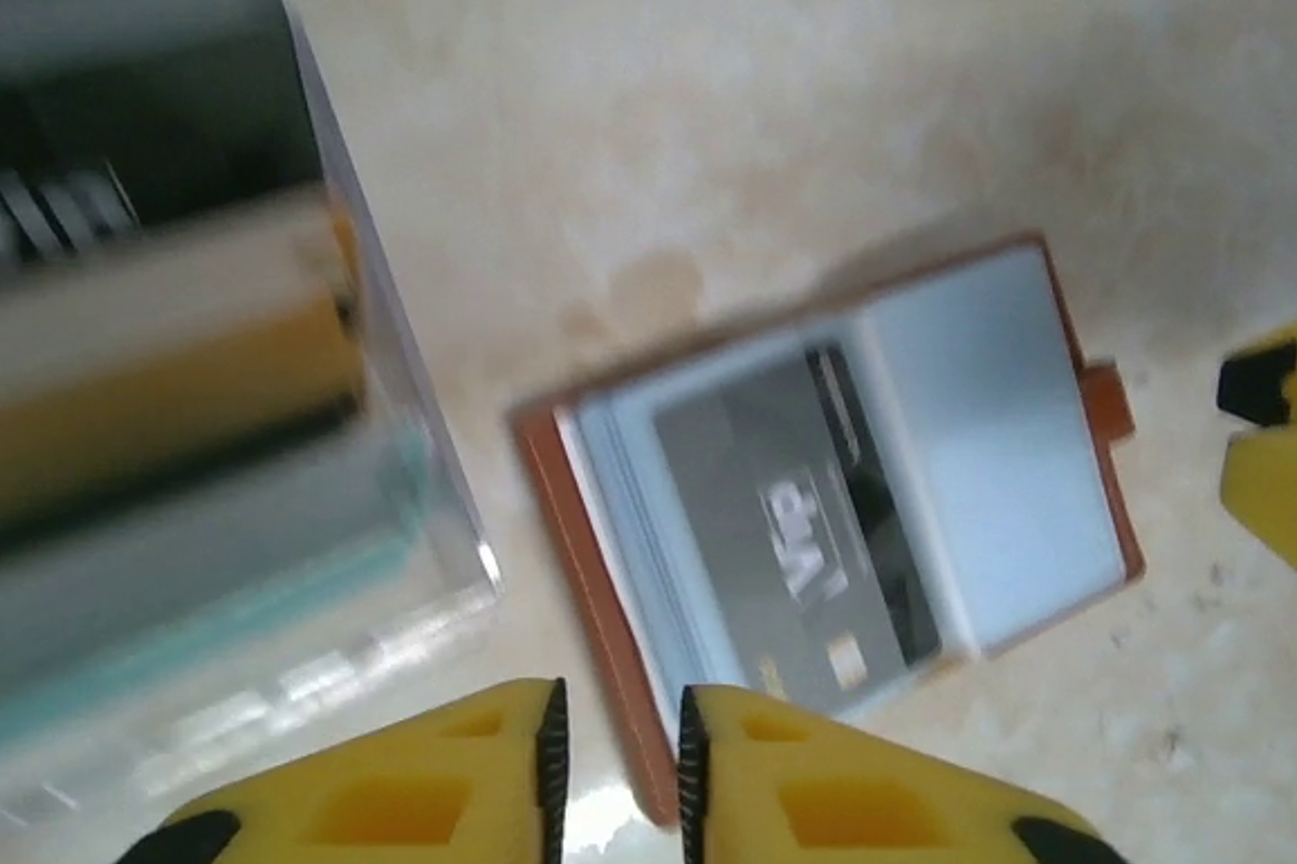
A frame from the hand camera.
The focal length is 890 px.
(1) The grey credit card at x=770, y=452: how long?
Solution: approximately 3.3 inches
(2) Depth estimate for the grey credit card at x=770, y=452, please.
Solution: approximately 8.3 inches
